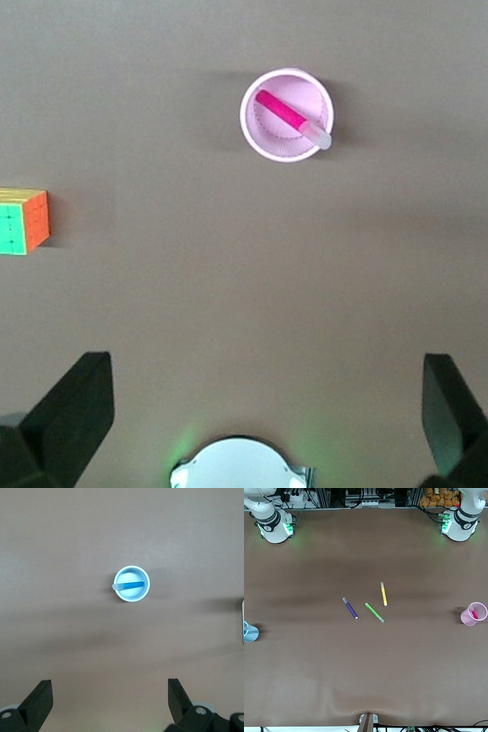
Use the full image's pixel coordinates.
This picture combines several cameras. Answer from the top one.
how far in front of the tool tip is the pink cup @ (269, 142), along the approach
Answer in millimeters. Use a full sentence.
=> The approach depth from the fingertips to the pink cup @ (269, 142) is about 407 mm.
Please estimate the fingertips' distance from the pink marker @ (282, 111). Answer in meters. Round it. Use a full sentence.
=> The distance from the fingertips to the pink marker @ (282, 111) is 0.41 m.
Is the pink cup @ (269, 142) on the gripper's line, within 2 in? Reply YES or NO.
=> NO
